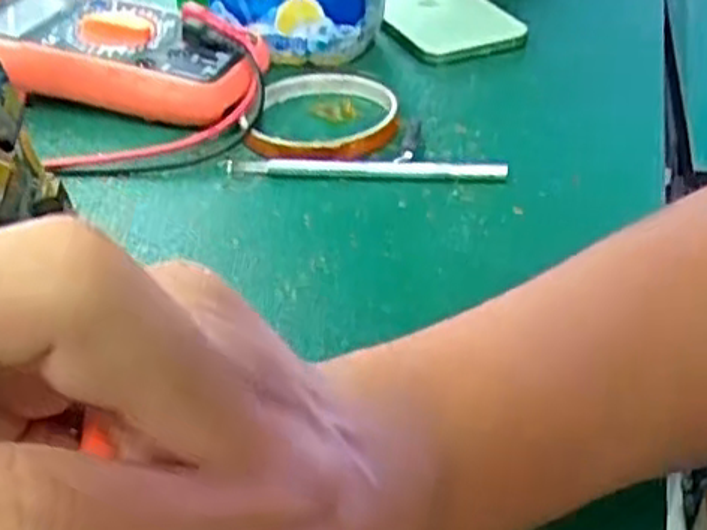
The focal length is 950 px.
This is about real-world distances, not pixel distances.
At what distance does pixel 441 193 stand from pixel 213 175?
4.39 inches

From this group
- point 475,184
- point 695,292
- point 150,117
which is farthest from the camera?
point 150,117

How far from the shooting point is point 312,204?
0.441 meters

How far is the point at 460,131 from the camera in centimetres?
48.6

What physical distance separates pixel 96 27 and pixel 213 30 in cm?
6.9

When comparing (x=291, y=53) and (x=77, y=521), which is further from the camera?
(x=291, y=53)

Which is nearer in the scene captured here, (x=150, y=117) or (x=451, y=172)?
(x=451, y=172)

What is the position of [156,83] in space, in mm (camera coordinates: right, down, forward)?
(-101, -94, 487)

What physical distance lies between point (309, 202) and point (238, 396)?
0.927 feet

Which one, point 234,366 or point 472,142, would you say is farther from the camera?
point 472,142

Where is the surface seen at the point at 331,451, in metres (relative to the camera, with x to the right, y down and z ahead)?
(-0.004, 0.036, 0.186)

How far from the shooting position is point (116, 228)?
42.9 centimetres

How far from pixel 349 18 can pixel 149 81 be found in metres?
0.121

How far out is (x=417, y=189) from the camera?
0.441 metres

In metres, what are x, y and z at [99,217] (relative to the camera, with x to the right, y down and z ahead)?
(-0.118, -0.022, 0.439)

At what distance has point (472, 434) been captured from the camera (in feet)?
0.772

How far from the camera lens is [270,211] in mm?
431

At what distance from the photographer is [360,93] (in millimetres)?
517

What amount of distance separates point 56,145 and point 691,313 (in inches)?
13.57

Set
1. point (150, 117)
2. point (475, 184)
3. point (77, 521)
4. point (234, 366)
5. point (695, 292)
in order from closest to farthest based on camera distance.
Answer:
point (77, 521) → point (234, 366) → point (695, 292) → point (475, 184) → point (150, 117)

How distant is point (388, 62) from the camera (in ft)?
1.885

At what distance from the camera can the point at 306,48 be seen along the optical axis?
21.60 inches

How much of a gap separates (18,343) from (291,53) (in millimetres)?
446
